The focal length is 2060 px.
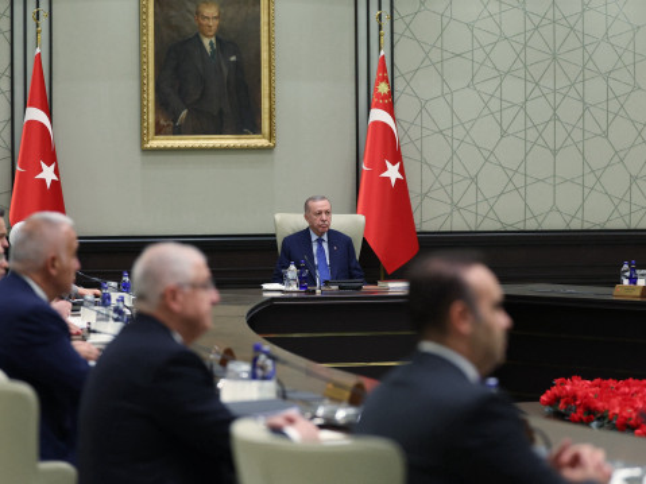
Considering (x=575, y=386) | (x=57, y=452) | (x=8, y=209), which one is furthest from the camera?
(x=8, y=209)

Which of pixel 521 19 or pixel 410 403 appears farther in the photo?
pixel 521 19

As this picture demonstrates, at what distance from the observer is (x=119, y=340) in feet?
15.7

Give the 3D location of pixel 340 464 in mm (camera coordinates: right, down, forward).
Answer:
(30, 378, 3496)

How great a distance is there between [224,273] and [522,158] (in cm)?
269

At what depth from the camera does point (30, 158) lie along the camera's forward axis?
48.8 ft

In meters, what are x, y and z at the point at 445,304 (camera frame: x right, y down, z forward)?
(0.23, 0.11, 3.81)

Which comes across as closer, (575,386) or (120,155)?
(575,386)

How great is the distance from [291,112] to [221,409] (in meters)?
11.6

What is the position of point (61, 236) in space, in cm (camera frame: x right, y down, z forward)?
(-83, -2, 658)

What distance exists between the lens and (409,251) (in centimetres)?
1571

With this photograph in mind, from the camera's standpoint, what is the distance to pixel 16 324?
6.17 m

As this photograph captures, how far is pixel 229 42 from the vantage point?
52.3 feet

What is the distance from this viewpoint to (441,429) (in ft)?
11.5

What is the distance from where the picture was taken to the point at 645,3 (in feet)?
55.3

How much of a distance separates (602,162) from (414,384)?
13353mm

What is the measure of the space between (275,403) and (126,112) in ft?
34.4

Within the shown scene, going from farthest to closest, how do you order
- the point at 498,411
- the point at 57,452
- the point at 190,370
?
the point at 57,452, the point at 190,370, the point at 498,411

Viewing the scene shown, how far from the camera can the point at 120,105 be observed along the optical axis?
51.6 feet

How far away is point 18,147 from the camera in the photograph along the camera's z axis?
1544cm

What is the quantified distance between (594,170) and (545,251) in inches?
32.0

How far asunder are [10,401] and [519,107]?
11.9 meters
